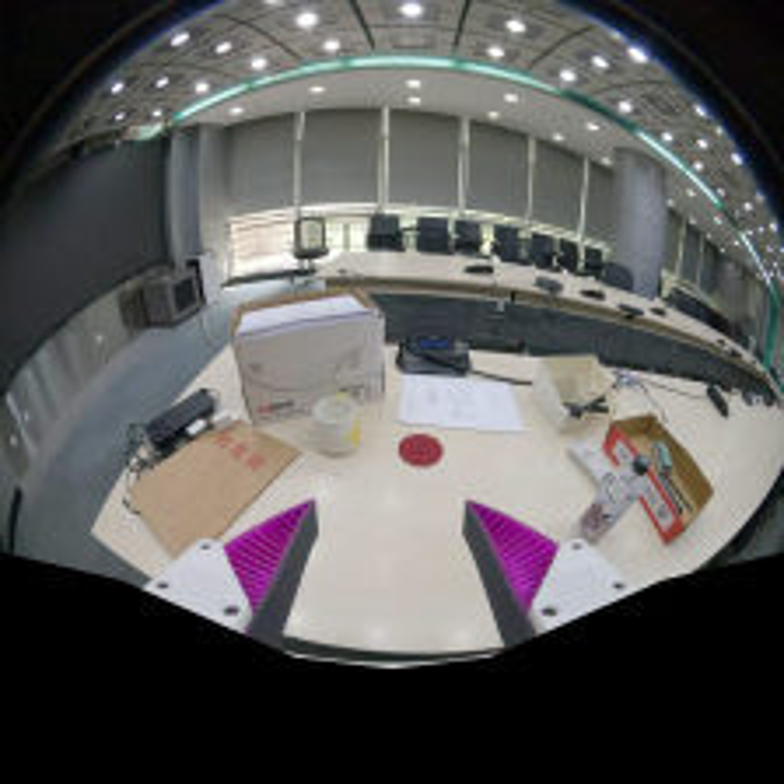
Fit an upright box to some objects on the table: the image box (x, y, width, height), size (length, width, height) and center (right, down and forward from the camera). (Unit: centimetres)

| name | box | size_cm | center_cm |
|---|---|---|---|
| white mug | [315, 396, 45, 59] | [8.6, 8.3, 8.5] | [-10.6, 7.1, 59.8] |

